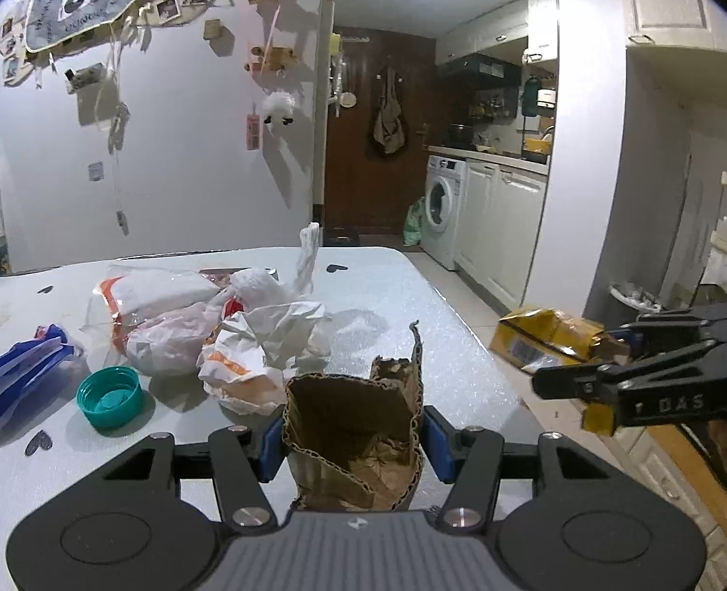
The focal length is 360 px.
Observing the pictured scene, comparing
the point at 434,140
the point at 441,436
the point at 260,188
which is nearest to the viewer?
the point at 441,436

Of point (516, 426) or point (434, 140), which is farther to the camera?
point (434, 140)

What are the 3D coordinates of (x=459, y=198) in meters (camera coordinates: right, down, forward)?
(0.675, -0.695, 2.423)

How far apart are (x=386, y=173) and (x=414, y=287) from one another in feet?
9.526

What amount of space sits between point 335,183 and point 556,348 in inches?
119.53

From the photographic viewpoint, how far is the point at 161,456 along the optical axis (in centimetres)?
7.3

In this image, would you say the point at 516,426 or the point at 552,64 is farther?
the point at 552,64

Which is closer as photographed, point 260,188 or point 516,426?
point 516,426

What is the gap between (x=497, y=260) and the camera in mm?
2026

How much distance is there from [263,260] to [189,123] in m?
0.681

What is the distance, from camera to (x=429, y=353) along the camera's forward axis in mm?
287

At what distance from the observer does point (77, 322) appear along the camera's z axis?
0.298 metres

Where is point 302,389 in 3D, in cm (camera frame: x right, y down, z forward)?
(-2.4, 3.7, 13.6)

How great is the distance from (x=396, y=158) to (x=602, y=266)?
7.417ft

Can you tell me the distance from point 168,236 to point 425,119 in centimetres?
270.3

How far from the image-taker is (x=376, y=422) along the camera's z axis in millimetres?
137

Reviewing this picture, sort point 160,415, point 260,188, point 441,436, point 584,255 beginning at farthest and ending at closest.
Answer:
point 584,255, point 260,188, point 160,415, point 441,436

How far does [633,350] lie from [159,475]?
0.253m

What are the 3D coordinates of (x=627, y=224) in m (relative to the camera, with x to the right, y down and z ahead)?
(1.045, -0.309, 1.119)

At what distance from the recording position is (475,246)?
7.462 feet

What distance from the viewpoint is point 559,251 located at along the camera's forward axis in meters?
1.439

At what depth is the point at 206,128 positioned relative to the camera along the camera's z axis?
856 mm

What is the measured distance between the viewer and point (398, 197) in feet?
10.531
